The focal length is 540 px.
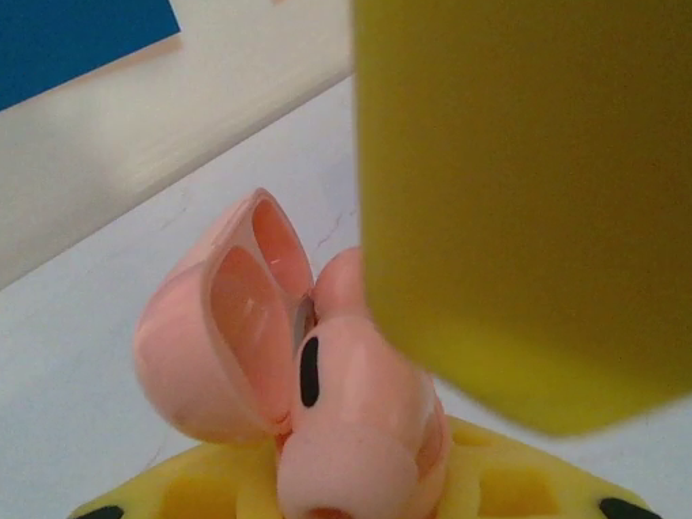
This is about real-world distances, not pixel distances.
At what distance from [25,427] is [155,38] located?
0.393 metres

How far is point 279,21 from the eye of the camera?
25.56 inches

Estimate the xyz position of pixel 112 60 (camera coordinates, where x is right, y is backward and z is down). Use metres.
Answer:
(-0.230, -0.522, -0.196)

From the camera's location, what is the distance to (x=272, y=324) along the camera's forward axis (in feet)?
0.245

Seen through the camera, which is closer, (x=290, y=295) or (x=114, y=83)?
(x=290, y=295)

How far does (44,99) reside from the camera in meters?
0.489

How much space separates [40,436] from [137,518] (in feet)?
1.076

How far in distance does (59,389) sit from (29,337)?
3.07 inches

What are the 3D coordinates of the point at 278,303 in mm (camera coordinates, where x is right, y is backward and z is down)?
(-10, -78, 6)

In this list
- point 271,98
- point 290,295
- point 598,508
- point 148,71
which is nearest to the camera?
point 598,508

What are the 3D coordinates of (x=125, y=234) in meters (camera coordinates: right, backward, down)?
(-0.208, -0.507, -0.024)

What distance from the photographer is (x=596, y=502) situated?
0.062m

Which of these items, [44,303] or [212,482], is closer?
[212,482]

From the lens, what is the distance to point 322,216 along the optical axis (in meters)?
0.457

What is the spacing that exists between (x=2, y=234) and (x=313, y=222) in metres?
0.293

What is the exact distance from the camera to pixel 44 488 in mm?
303

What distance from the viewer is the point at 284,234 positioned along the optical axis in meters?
0.099

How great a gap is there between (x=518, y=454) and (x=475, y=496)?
0.040 feet

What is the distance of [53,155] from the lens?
1.666ft

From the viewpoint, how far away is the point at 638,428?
0.829 feet

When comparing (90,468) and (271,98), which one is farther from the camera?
(271,98)

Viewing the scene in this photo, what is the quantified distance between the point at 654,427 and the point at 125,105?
52.9cm

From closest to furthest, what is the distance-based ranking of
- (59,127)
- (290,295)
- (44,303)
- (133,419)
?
(290,295) < (133,419) < (44,303) < (59,127)
